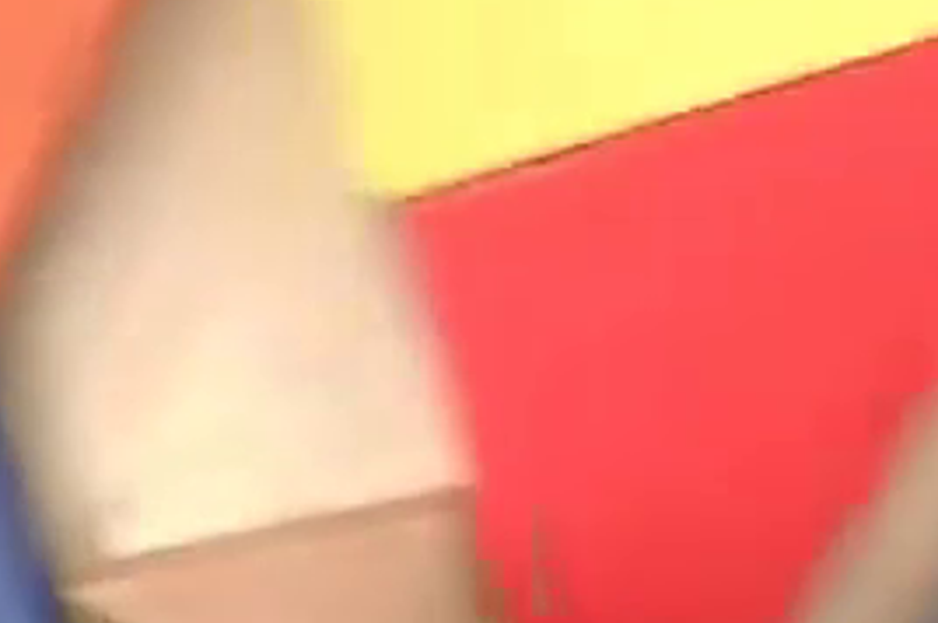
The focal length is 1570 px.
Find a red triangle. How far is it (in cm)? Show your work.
Location: (705, 309)
Edges: (507, 172), (904, 416)
Apparent size = sqrt((904 - 507)^2 + (416 - 172)^2) = 466 px
Physical size: about 4.1 cm
Depth = focal length * physical size / apparent size = 1570 * 4.1 / 466 = 13.8 cm
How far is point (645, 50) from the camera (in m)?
0.13
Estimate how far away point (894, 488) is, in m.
0.14
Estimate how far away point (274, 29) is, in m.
0.14
